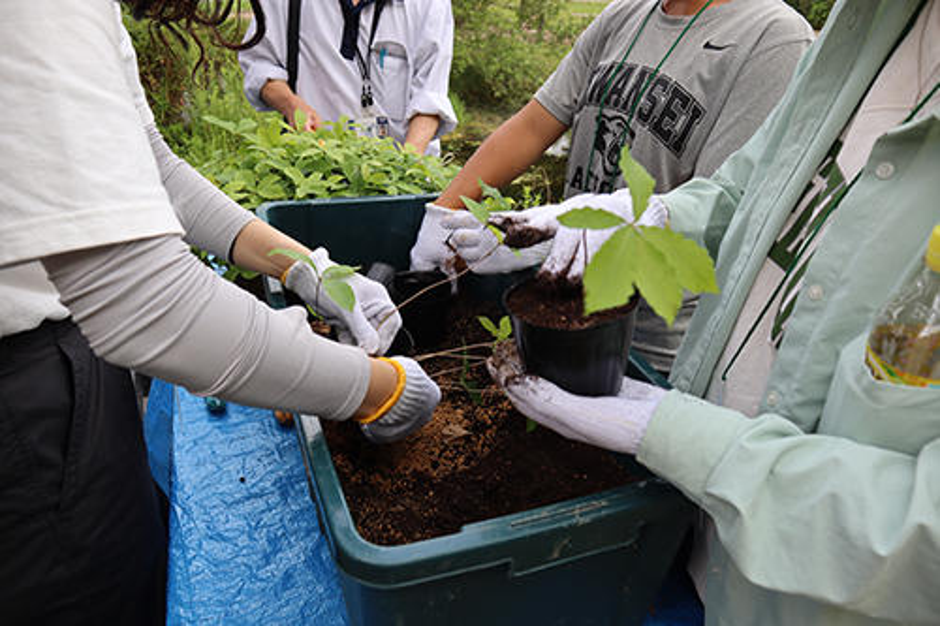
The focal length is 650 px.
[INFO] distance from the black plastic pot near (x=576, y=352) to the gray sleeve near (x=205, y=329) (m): 0.396
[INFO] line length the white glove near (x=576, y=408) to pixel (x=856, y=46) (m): 0.560
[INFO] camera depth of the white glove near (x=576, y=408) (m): 0.754
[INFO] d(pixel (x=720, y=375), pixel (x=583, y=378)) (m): 0.222
